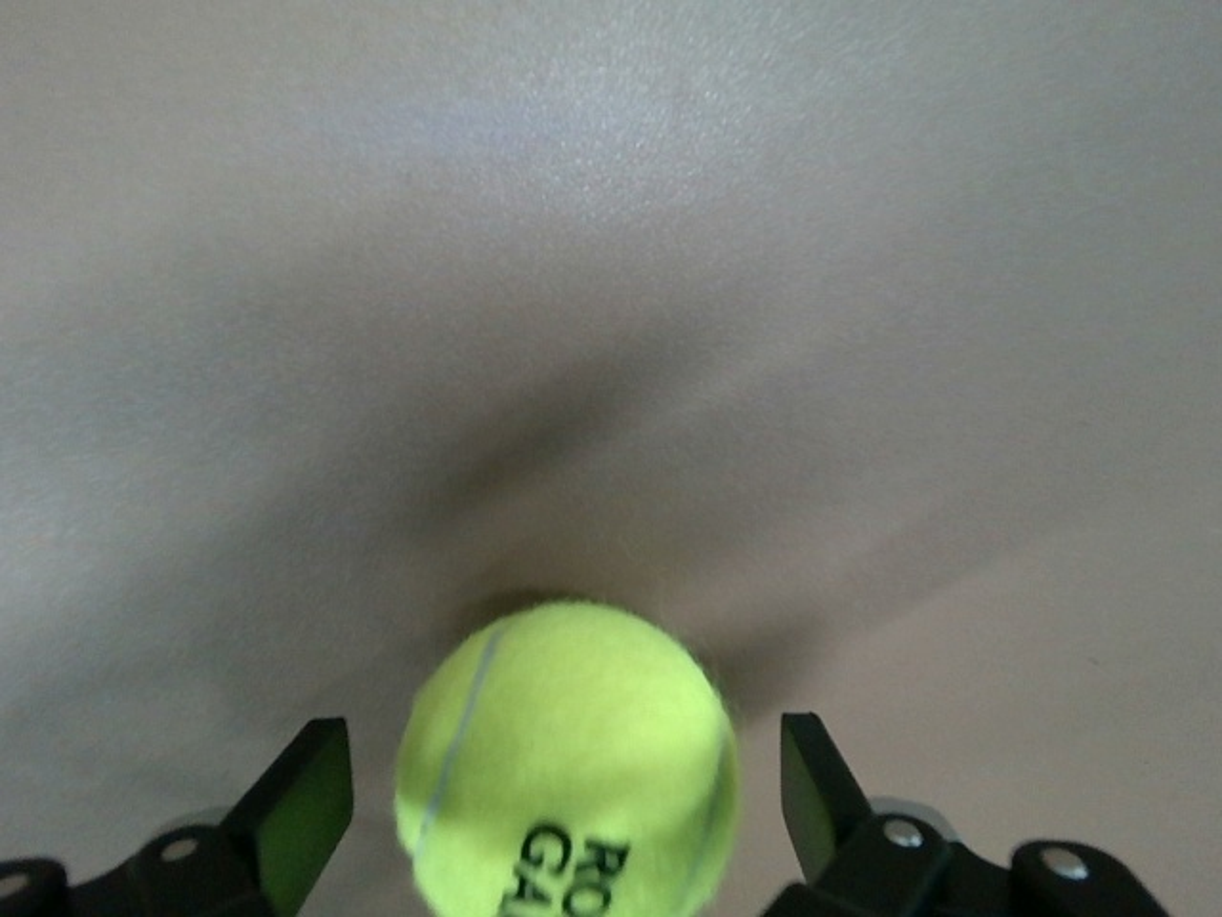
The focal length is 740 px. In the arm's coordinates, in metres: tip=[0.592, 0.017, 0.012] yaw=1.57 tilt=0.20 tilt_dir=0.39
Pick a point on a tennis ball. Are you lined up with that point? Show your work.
Tennis ball: pixel (566, 774)
Going straight down, the gripper lands at: (567, 730)
Offset right in the image ≈ -0.001 m
Offset up in the image ≈ 0.019 m (as if seen from straight overhead; perspective puts the point's pixel below the landing spot)
Image right, in the arm's axes = (cos(yaw), sin(yaw)) = (cos(1.57), sin(1.57)) = (0.001, 1.000)
Image up, in the arm's axes = (-sin(yaw), cos(yaw)) = (-1.000, 0.001)
Move = offset right * image right + offset up * image up = -0.001 * (0.001, 1.000) + 0.019 * (-1.000, 0.001) = (-0.019, -0.001) m
New position = tip + move = (0.592, 0.017) + (-0.019, -0.001) = (0.573, 0.016) m
Length of the move = sqrt((-0.019)^2 + (-0.001)^2) = 0.019 m
Lined up (within 0.02 m)? 0.019 < 0.02, so yes
